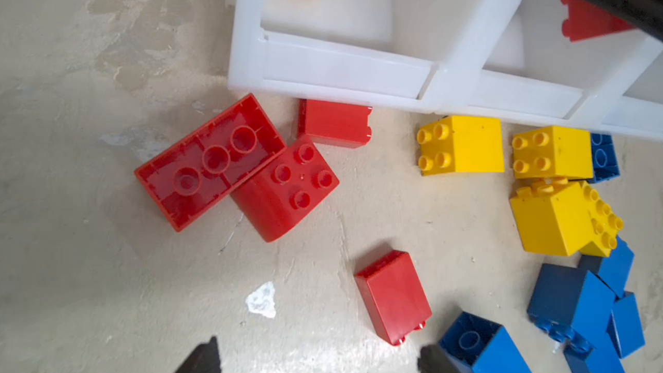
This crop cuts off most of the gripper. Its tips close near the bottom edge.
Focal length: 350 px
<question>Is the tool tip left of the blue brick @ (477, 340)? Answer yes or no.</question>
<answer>yes</answer>
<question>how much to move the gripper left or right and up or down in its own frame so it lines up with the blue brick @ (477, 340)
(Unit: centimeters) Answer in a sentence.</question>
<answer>To center the blue brick @ (477, 340) on the tool axis, the gripper moves 9.0 centimeters to the right and 8.8 centimeters down.</answer>
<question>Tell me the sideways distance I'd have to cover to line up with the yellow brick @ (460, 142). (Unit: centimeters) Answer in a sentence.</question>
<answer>The left/right gap between the gripper fingers and the yellow brick @ (460, 142) measures 8.0 centimeters to the right.</answer>
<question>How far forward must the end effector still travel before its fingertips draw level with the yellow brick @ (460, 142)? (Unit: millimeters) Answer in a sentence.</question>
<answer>Along where the gripper points, the separation between its tips and the yellow brick @ (460, 142) is 126 millimeters.</answer>
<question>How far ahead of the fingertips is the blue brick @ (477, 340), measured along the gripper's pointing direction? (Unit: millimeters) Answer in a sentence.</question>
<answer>The along-axis distance from the fingertips to the blue brick @ (477, 340) works out to 77 millimeters.</answer>
